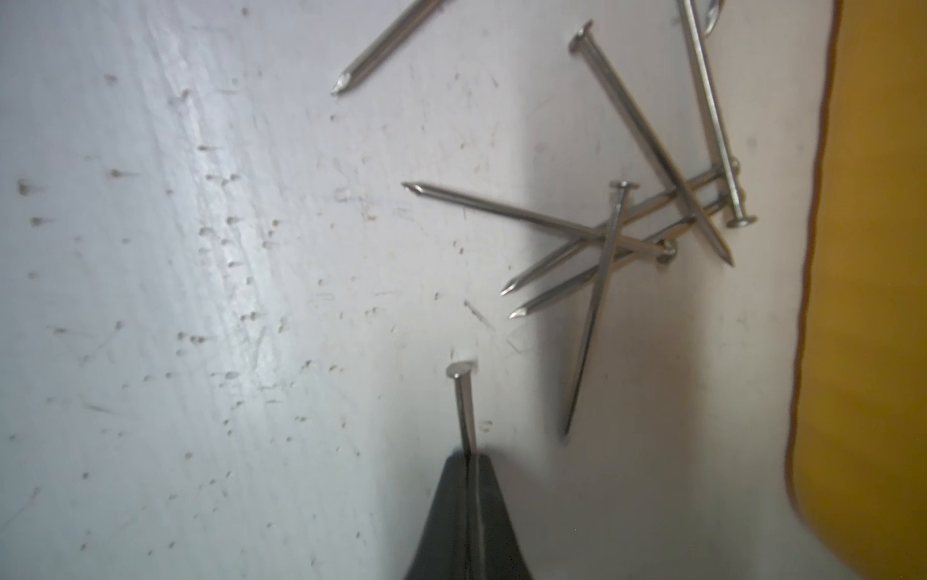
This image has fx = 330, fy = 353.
Prompt: I'm the arm. In my wrist camera, how far is the nail at x=584, y=43 above or below where I'm pointing (cm)? A rough figure will do. Write numbers in words.
Response: Ten centimetres up.

